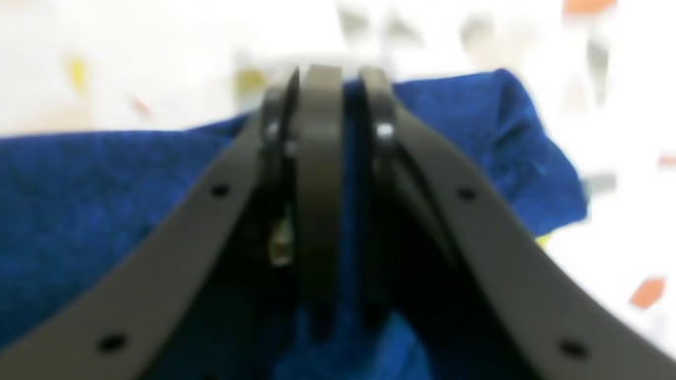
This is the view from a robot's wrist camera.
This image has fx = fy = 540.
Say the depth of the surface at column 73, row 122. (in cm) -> 11.0 cm
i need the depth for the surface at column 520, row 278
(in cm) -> 6.7 cm
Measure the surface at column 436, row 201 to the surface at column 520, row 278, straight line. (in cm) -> 1.8 cm
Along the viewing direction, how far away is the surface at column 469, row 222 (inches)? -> 3.0 in
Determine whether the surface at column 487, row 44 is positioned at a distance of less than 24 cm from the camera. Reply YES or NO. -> YES
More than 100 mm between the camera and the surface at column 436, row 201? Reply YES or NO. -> NO
